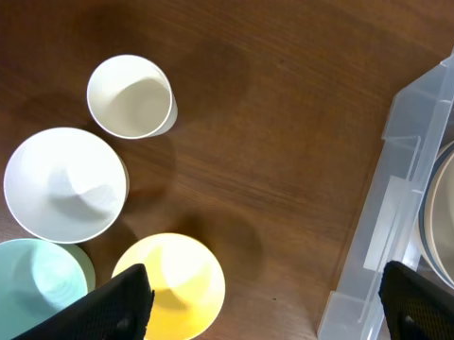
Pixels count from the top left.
### Could you work out how far sideways the hand must move to line up with the teal cup near column 29, row 277?
Left: 28.0 cm.

